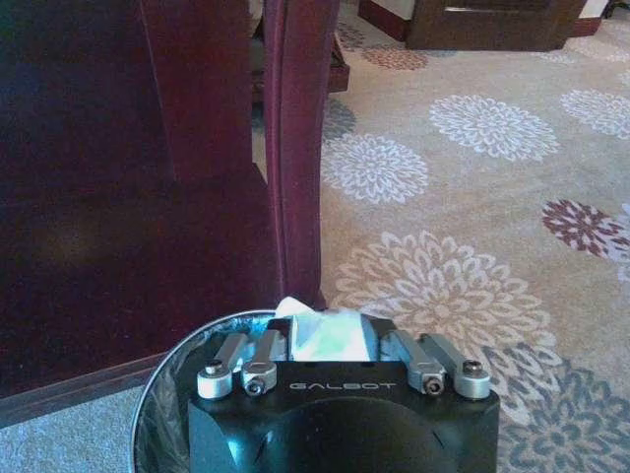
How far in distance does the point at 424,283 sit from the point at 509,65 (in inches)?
57.44

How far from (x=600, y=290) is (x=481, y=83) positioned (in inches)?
41.97

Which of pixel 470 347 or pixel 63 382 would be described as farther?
pixel 470 347

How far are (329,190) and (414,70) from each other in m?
0.931

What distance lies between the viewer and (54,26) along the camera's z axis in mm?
596

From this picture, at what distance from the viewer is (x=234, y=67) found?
74.1cm

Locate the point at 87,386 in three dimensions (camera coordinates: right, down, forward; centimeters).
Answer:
(-32.8, 21.8, 55.9)

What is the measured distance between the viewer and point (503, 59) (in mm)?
1797

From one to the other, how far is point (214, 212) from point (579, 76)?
182.7cm

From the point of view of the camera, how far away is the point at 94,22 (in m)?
0.613

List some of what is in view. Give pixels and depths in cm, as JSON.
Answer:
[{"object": "table leg", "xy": [295, 148], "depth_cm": 48.8}]

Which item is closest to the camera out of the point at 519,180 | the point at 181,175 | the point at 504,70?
the point at 181,175

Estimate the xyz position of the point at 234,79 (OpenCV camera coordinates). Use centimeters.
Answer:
(-14.9, -31.2, 75.6)

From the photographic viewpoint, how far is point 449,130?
127.0 centimetres

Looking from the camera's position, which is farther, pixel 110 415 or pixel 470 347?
pixel 470 347

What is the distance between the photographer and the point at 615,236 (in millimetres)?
958

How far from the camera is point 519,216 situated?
0.984 meters

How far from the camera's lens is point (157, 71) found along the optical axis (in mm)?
695
